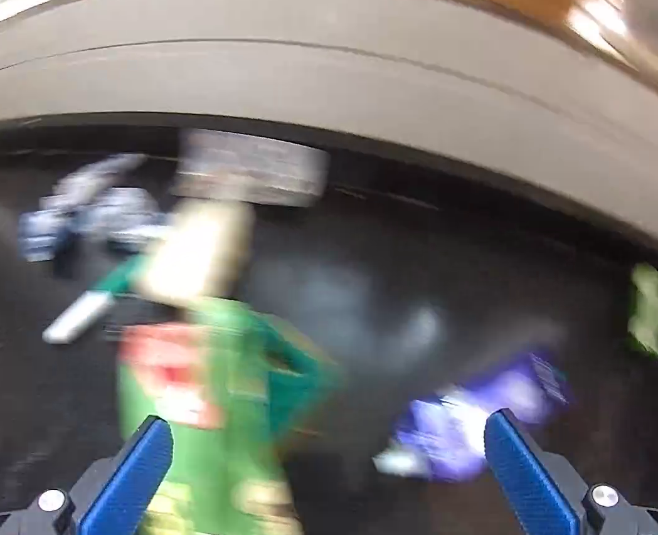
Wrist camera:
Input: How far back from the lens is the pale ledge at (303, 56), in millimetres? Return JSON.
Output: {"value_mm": 245}
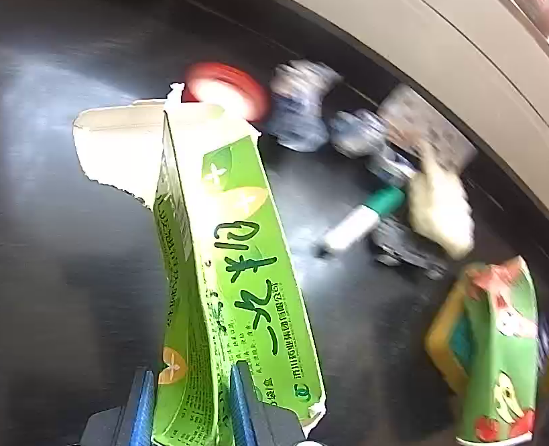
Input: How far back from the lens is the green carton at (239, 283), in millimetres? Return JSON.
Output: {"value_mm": 137}
